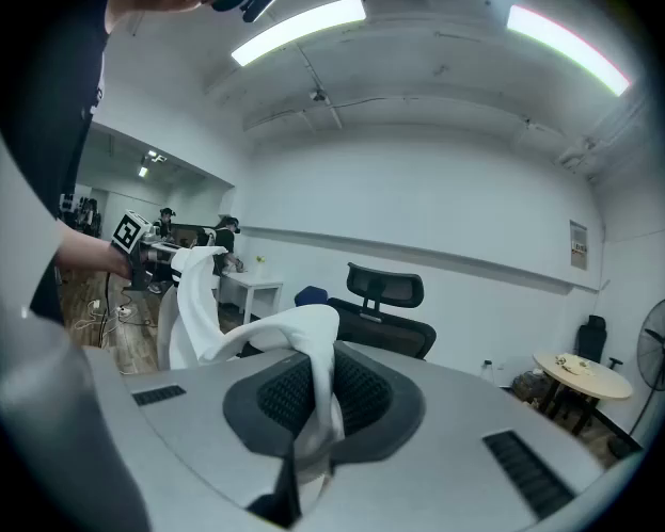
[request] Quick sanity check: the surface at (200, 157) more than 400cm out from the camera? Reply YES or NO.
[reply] NO
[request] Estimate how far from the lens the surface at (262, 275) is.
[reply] 217.1cm
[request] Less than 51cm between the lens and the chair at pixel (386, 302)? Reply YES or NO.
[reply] NO
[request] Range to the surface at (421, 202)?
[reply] 155.7cm
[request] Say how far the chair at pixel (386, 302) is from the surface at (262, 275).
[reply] 195.1cm
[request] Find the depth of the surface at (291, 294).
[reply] 225.5cm
